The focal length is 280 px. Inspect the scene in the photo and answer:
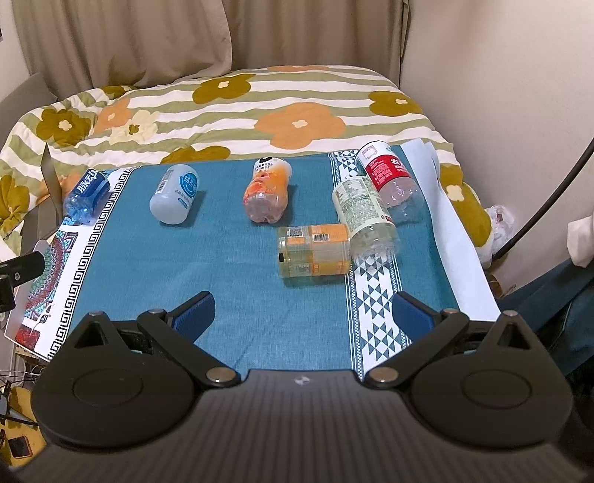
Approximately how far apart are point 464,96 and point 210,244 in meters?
0.98

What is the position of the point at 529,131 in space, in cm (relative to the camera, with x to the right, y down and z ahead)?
(63.7, -27.5, 53.8)

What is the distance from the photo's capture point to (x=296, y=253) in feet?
0.94

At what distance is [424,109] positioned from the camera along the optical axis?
109.4 centimetres

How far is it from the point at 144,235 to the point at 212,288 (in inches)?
5.90

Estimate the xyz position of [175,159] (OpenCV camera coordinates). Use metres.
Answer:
(-0.385, -0.216, 0.770)

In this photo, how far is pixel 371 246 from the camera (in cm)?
30.5

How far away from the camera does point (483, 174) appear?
78.4 centimetres

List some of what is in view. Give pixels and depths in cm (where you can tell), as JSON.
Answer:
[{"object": "milky white bottle", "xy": [175, 199], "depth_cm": 34.4}, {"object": "blue tablecloth", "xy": [238, 297], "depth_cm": 31.1}, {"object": "blue-labelled bottle", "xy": [86, 197], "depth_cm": 36.3}, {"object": "pale-labelled bottle", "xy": [366, 219], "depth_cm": 30.5}, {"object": "orange-printed bottle", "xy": [267, 193], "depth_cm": 33.8}, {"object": "red-labelled clear bottle", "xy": [390, 182]}]

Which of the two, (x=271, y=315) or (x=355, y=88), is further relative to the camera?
(x=355, y=88)

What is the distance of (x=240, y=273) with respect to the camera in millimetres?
331

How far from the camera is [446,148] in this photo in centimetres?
69.6

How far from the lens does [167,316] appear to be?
92 millimetres

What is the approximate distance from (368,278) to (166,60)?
4.814ft

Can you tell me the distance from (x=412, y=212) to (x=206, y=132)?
734 millimetres

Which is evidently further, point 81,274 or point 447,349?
point 81,274

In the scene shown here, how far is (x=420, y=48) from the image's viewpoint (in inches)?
38.54

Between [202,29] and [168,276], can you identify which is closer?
[168,276]
